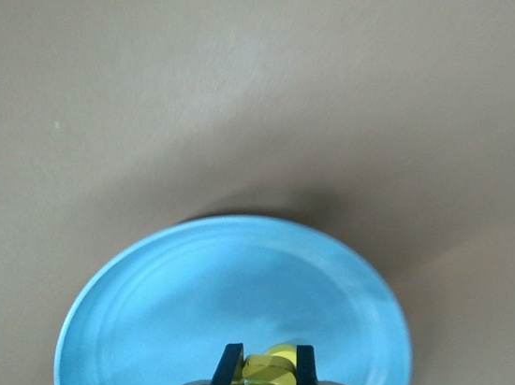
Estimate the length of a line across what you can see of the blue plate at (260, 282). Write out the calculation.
Actual span ≈ 17.8 cm
Edge pixels: (62, 327), (397, 301)
Apparent span = sqrt((397 - 62)^2 + (327 - 301)^2) = 336 px
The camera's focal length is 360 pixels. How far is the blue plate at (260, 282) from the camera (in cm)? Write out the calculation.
Depth = focal length * actual span / apparent span = 360 * 17.8 / 336 = 19.1 cm
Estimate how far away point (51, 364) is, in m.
0.215
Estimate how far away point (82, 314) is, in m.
0.190
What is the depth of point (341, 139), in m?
0.198
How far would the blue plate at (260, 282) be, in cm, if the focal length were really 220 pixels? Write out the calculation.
Depth = focal length * actual span / apparent span = 220 * 17.8 / 336 = 11.7 cm
